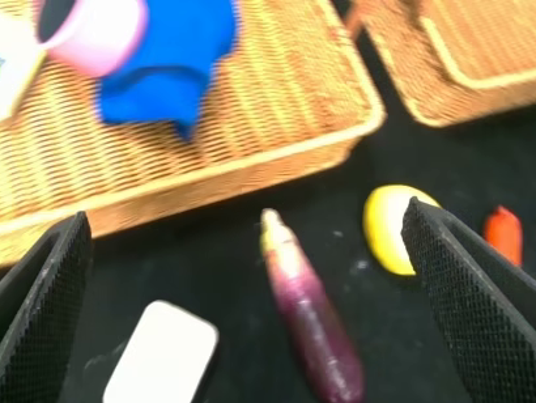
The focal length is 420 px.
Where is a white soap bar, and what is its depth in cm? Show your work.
Pixel: (170, 348)
Opposite edges: (124, 352), (196, 387)
Span in pixels = √((196 − 124)² + (387 − 352)²) = 80 px
Actual span ≈ 5.9 cm
Depth = focal length × actual span / span in pixels = 420 × 5.9 / 80 = 31.0 cm
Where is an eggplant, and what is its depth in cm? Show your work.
Pixel: (320, 340)
Opposite edges: (284, 321), (330, 301)
Span in pixels = √((330 − 284)² + (321 − 301)²) = 50 px
Actual span ≈ 3.9 cm
Depth = focal length × actual span / span in pixels = 420 × 3.9 / 50 = 32.8 cm
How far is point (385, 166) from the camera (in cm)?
42.9
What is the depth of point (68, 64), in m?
0.353
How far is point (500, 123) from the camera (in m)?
0.476
